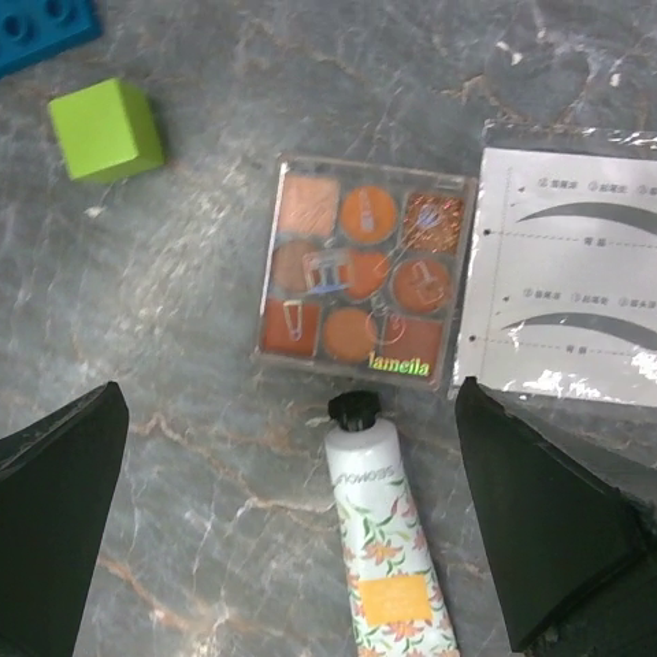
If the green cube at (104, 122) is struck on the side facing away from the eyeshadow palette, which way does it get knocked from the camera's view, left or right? right
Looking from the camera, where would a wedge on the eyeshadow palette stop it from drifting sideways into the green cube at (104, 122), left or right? left
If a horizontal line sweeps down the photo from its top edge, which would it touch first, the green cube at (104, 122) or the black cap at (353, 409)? the green cube
